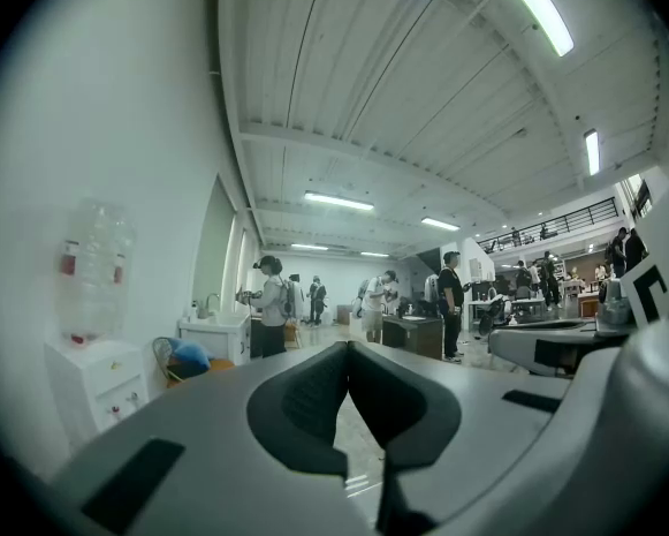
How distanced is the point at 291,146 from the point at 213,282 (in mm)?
2254

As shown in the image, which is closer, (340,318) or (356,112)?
(356,112)

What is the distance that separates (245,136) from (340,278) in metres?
4.813

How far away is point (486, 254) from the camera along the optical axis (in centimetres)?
478.0

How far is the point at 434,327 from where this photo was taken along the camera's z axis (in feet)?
7.148

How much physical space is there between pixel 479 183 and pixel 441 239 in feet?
10.008

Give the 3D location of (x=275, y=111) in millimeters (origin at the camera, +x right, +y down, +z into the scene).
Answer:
(-701, -1764, 1515)

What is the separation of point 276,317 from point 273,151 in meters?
2.284

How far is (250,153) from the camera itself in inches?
86.15

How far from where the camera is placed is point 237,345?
157.5 centimetres

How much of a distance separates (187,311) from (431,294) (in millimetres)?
3389

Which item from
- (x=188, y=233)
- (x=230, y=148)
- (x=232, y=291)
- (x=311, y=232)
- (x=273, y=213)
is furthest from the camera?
(x=311, y=232)

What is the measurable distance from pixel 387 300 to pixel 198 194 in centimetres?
322.9

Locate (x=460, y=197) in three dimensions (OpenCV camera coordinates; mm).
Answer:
(2640, -1465, 2994)

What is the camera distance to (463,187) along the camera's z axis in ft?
9.012

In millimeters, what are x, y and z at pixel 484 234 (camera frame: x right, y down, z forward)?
(4981, -1058, 4612)

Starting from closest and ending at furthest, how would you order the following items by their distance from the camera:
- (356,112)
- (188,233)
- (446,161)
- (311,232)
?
(188,233), (356,112), (446,161), (311,232)

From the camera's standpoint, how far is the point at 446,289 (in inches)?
97.06

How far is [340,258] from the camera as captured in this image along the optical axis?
19.536 feet

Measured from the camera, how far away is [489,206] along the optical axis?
3115mm

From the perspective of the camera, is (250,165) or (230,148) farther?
(250,165)

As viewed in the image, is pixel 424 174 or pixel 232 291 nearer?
pixel 424 174

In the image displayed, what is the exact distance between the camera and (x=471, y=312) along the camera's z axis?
14.349ft
